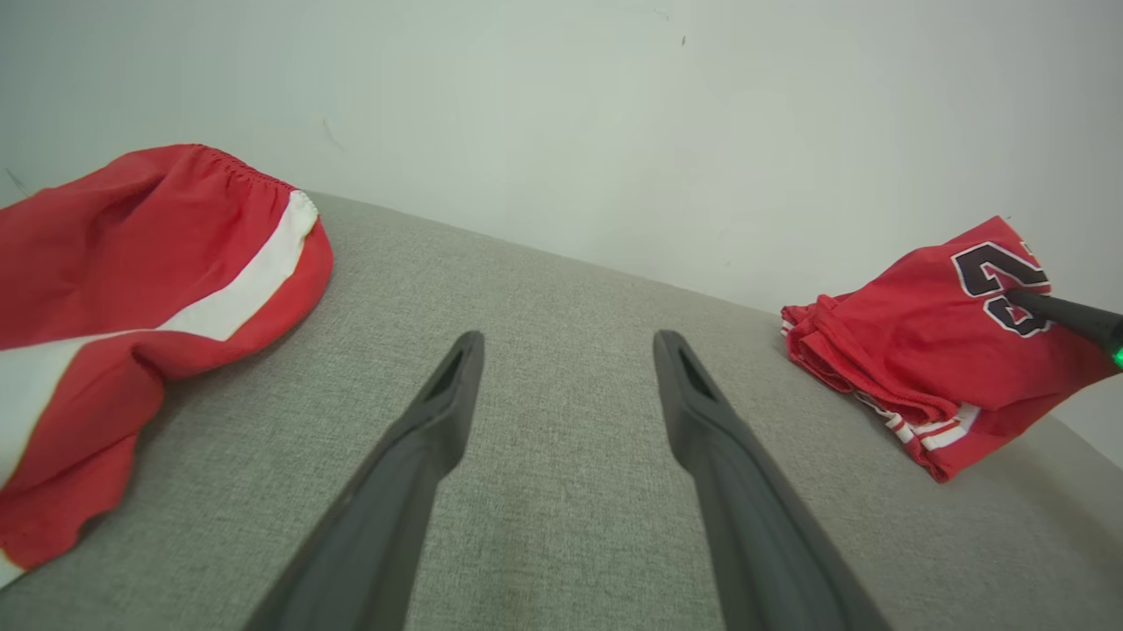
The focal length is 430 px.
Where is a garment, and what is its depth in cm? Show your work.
Pixel: (922, 343)
Opposite edges: (892, 266), (1005, 443)
Size in pixels = sqrt((1005 - 892)^2 + (443 - 266)^2) = 210 px
Actual size: about 15.1 cm
Depth = focal length * actual size / size in pixels = 430 * 15.1 / 210 = 30.9 cm
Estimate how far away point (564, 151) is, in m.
0.546
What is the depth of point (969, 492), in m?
0.269
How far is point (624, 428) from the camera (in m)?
0.230
